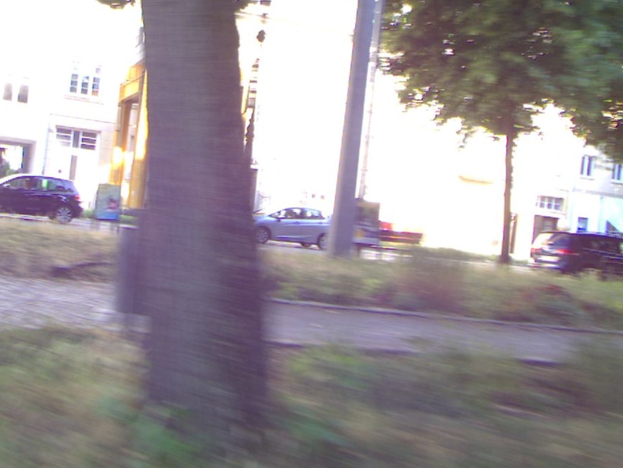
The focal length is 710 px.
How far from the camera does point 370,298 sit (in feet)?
30.0

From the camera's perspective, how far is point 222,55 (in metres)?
2.94

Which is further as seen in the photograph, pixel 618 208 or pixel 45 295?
pixel 618 208

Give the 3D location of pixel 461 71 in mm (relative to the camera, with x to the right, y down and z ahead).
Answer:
(2893, -3110, 14767)

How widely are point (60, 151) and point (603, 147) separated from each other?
28347 millimetres

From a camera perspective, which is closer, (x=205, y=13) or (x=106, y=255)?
(x=205, y=13)

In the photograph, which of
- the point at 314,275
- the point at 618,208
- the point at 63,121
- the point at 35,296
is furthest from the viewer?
the point at 618,208

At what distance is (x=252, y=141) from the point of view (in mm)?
3072

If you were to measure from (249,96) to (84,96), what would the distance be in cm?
3653

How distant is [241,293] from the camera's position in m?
2.98

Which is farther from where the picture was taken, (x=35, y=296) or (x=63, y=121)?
(x=63, y=121)

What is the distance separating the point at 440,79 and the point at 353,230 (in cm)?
446

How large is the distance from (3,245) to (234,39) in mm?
6602

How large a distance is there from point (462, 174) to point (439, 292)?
132ft

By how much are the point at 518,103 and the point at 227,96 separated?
38.6 ft

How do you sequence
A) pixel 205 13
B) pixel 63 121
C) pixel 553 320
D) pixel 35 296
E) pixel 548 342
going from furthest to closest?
pixel 63 121 > pixel 553 320 > pixel 548 342 > pixel 35 296 > pixel 205 13

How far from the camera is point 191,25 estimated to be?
2.90 meters

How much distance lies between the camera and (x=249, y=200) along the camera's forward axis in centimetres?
303

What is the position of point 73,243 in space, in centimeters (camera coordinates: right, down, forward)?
(-334, 14, 960)

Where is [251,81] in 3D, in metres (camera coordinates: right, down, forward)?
(-0.26, -0.64, 3.09)

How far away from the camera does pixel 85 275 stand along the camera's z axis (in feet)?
26.1

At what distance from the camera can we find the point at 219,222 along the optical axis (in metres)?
2.97

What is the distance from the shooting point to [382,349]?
573 cm
